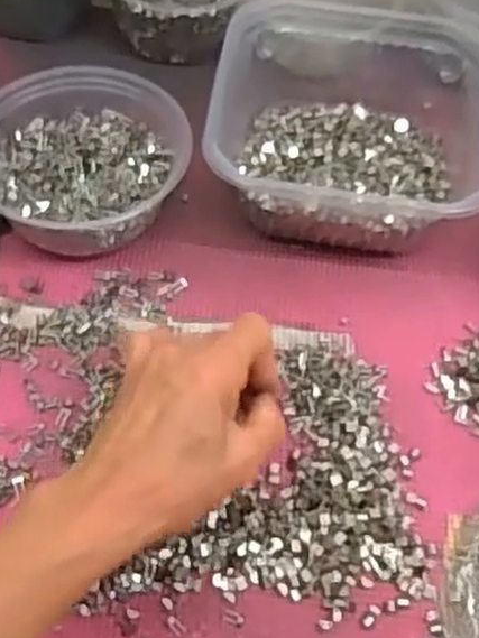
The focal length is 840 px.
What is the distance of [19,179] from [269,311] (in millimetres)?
176

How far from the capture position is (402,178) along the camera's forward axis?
559mm

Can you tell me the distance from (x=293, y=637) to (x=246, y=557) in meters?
0.044

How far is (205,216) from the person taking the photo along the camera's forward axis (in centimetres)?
55.1

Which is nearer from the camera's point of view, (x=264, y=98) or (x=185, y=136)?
(x=185, y=136)

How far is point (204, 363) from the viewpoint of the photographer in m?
0.378

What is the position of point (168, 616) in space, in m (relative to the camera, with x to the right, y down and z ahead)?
(-0.035, 0.146, 0.412)

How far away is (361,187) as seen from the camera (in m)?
0.535

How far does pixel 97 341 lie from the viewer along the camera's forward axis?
1.615 ft

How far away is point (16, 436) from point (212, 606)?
0.461 feet

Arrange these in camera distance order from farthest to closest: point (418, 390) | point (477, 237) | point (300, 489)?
point (477, 237)
point (418, 390)
point (300, 489)

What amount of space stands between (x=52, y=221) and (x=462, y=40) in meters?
0.292

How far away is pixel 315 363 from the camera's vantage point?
1.614 ft

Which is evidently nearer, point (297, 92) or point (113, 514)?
point (113, 514)

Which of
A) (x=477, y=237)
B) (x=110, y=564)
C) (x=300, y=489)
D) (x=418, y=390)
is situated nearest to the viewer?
(x=110, y=564)

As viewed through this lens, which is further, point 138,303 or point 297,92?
point 297,92

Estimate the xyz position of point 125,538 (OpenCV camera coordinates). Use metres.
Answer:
(-0.048, 0.093, 0.353)

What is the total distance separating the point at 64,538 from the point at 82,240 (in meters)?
0.217

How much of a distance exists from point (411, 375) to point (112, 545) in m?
0.220

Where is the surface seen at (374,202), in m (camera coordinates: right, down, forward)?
(0.082, -0.071, 0.517)

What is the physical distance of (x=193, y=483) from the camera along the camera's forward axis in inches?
14.55

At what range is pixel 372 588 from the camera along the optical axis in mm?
423

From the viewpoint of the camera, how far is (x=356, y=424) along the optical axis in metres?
0.470
